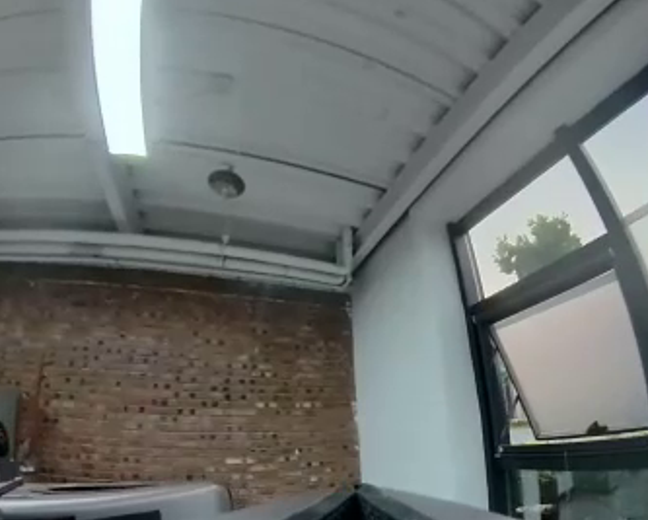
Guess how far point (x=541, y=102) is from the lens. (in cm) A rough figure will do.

Estimated at 117 centimeters.

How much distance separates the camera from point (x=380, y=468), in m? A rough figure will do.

I'd say 1.67 meters.

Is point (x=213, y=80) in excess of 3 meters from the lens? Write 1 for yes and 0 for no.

0

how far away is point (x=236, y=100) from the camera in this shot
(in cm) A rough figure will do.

Somewhere near 157 centimeters.

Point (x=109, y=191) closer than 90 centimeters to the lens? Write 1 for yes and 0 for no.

0

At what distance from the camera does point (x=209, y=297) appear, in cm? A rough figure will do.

234 centimeters, roughly.

